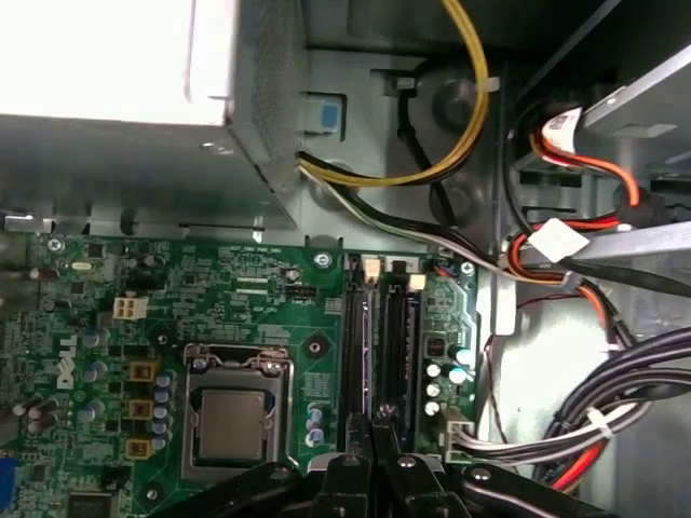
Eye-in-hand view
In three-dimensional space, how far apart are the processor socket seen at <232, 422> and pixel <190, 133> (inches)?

6.4

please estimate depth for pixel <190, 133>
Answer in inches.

3.1

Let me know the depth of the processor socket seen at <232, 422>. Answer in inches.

8.1

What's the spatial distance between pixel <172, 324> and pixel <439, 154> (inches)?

6.5

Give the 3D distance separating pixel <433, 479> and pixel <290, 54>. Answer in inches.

5.7

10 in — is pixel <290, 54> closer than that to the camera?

Yes

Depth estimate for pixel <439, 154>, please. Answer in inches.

9.1

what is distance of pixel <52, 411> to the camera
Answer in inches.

8.2

